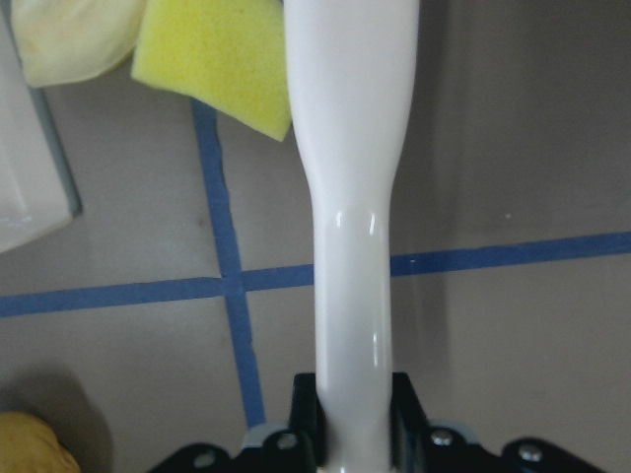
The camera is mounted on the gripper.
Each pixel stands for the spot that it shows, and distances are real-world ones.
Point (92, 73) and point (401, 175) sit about 13.2 centimeters from each other.
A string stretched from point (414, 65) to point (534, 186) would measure 9.4 centimeters.
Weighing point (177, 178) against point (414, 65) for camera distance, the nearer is point (414, 65).
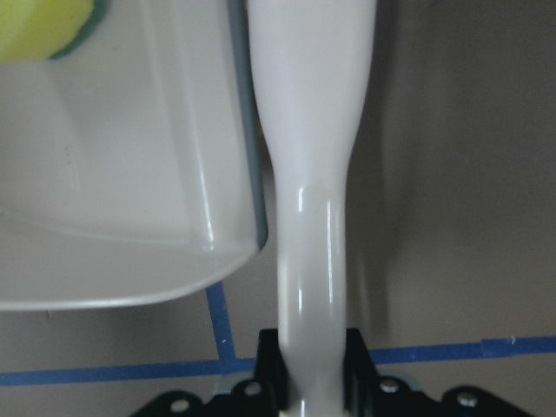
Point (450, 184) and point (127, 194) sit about 15.1 centimeters from each other.
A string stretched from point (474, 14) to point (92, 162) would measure 18.0 centimeters.
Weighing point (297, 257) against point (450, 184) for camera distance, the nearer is point (297, 257).
